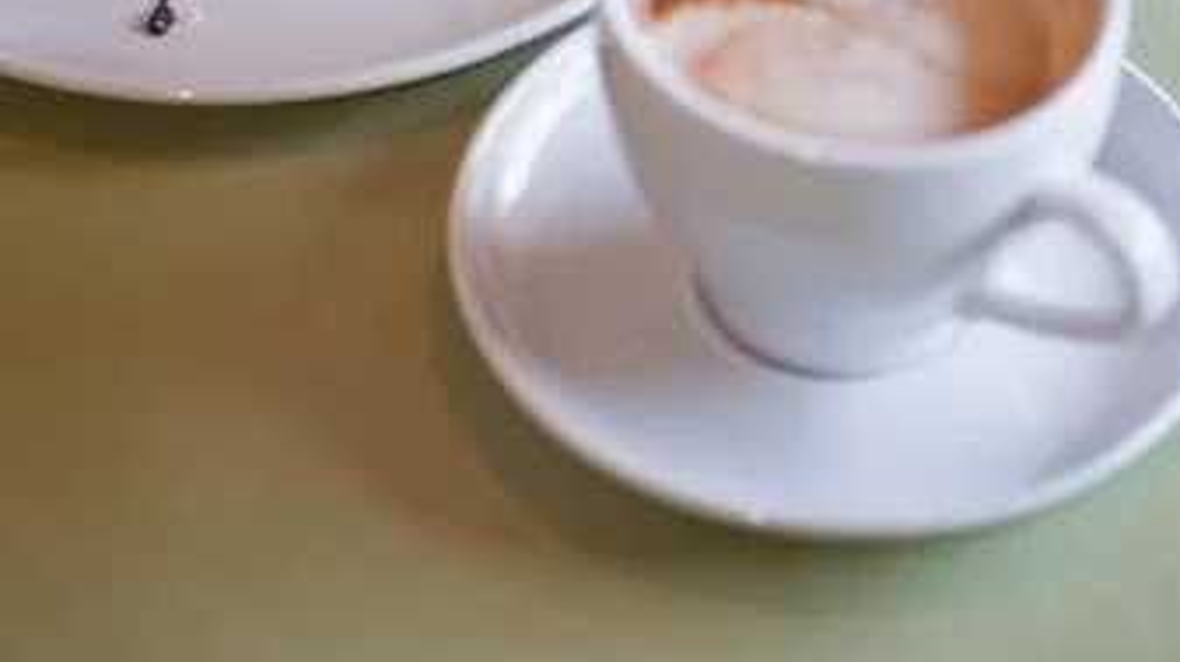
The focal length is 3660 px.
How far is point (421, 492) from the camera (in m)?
0.64
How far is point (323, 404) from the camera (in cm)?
65.3
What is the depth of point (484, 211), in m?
0.66
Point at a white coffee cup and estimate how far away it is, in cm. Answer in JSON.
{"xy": [877, 201], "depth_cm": 59.7}
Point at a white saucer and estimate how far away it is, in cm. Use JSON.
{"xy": [786, 429], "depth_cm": 63.0}
